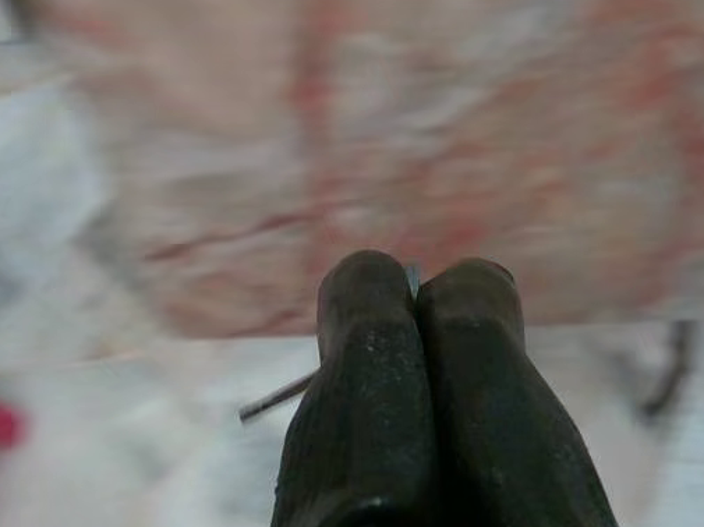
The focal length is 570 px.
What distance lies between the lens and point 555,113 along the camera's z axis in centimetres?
34.7

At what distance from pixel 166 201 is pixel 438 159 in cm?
18.5

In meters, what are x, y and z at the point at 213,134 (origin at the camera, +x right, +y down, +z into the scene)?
(-0.082, -0.077, 0.339)

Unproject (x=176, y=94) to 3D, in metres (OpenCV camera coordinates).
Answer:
(-0.097, -0.093, 0.313)

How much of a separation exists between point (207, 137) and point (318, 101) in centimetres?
7.2

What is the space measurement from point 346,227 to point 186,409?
0.49 meters

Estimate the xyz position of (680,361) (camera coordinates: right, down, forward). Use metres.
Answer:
(0.438, 0.131, 0.733)

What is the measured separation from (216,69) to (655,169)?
0.31 meters

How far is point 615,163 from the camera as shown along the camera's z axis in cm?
39.2

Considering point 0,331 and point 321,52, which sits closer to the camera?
point 321,52

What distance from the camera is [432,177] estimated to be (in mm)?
387

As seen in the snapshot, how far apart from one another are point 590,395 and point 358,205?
61.1cm

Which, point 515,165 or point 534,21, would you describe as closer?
point 534,21

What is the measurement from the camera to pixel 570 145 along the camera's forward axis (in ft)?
1.22

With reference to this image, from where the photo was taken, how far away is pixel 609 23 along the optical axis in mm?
296

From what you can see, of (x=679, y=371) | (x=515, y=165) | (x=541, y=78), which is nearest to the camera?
(x=541, y=78)

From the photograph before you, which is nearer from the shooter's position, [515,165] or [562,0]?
[562,0]

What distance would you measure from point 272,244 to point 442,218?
131mm

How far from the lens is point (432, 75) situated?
31.6cm

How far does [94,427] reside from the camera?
0.79 metres

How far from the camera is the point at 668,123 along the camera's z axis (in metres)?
0.36

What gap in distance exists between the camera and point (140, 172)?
14.26 inches

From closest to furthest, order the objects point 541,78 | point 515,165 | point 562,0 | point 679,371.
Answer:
point 562,0 → point 541,78 → point 515,165 → point 679,371
